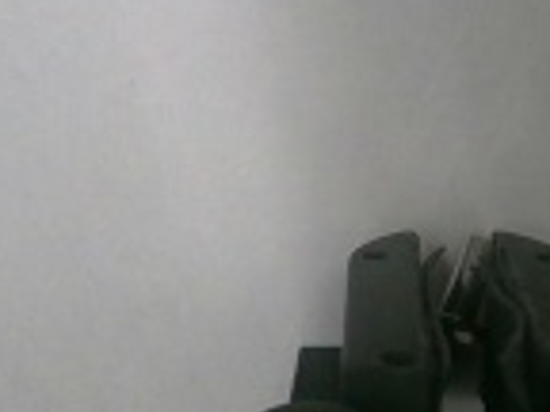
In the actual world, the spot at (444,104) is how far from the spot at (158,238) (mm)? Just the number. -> 42
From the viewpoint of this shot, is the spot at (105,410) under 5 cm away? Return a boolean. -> false
